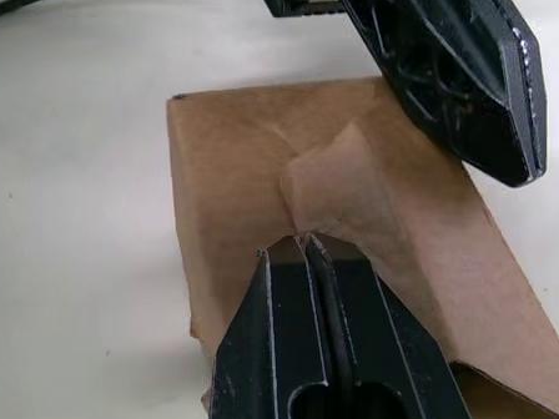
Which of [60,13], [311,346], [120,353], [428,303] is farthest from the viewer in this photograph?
[60,13]

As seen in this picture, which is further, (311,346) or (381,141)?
(381,141)

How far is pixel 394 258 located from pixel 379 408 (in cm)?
4.3

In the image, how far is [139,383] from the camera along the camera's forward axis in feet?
0.429

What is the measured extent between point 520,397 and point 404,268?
0.031 metres

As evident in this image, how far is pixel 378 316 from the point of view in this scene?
7.1cm

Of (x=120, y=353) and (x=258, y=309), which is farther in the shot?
(x=120, y=353)

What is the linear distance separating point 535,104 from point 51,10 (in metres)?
0.185

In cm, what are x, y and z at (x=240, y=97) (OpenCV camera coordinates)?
(-1.0, -2.8, 12.6)

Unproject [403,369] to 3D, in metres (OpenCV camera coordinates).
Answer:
(0.016, 0.021, 0.063)

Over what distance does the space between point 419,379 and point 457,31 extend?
0.267 feet

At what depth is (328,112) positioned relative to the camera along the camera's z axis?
12.7 cm

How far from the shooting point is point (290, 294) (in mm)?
74

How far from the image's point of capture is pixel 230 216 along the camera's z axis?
10.9 centimetres

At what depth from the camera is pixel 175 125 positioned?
0.121 m

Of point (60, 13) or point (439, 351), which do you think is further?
point (60, 13)

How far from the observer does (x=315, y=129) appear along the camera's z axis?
124mm

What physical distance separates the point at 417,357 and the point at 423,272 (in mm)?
33

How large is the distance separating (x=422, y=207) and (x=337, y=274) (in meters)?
0.036

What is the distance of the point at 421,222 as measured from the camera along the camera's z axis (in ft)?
0.344

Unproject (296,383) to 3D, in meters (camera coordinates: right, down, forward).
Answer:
(0.002, 0.022, 0.059)

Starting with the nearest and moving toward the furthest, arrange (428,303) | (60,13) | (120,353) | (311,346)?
(311,346)
(428,303)
(120,353)
(60,13)

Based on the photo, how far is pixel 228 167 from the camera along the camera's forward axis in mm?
116
